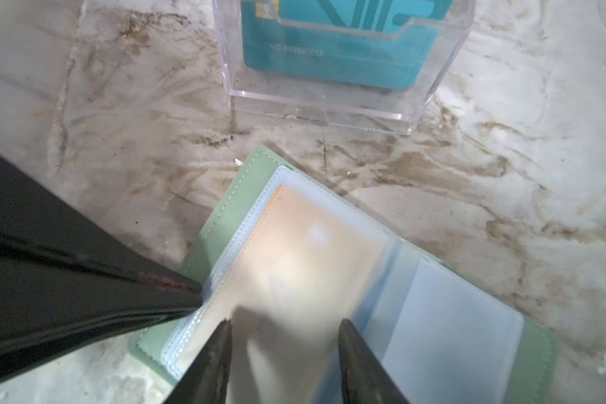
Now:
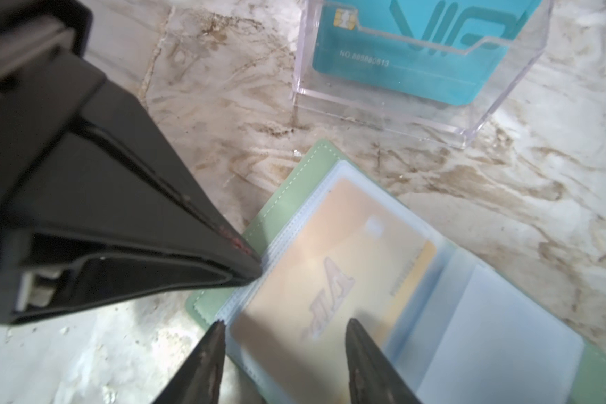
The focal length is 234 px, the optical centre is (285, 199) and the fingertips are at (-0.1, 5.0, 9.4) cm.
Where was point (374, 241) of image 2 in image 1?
[319, 249]
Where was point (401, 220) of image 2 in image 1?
[345, 224]
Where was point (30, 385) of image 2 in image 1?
out of view
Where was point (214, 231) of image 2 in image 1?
[131, 281]
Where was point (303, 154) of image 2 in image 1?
[243, 163]
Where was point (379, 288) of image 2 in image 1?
[326, 298]
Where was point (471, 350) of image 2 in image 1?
[425, 342]
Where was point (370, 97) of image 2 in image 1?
[310, 90]
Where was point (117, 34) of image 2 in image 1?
[21, 48]
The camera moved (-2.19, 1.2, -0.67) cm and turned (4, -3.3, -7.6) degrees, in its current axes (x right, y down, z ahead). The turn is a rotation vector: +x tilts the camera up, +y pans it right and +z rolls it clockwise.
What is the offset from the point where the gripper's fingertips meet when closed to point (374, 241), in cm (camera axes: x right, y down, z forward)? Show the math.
Same point in image 1: (319, 249)
Lens distortion: small
Without the rotation = (319, 249) rotated by (-4, 3.3, 7.6) degrees = (325, 272)
Parallax in x = 325 − 374 = -49 px
Pixels from centre = 325 − 285 = 40 px
Depth = (focal length × move right − pixels from centre × move ahead) / parallax = (234 × (-2.19) − 40 × (-0.67)) / (-49) = (-512.46 − (-26.8)) / (-49) = -485.66 / (-49) = 9.9 cm
Right of the camera = (x − centre x) × depth / focal length = (374 − 285) × 9.9 / 234 = 3.8 cm
Down from the camera = (y − centre y) × depth / focal length = (241 − 199) × 9.9 / 234 = 1.8 cm
From the fingertips = (right, down, depth) − fingertips = (3.8, 1.8, 9.9) − (-0.1, 5.0, 9.4) = (3.9, -3.2, 0.5) cm
Between the fingers? no
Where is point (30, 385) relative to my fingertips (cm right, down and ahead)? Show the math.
Same point in image 1: out of view, so can't triangulate
Depth ≈ 10.2 cm
Right of the camera ≈ -11.1 cm
Down from the camera ≈ 7.6 cm
From the fingertips = (right, down, depth) − fingertips = (-11.1, 7.6, 10.2) − (-0.1, 5.0, 9.4) = (-11.0, 2.6, 0.8) cm
Between the fingers? no
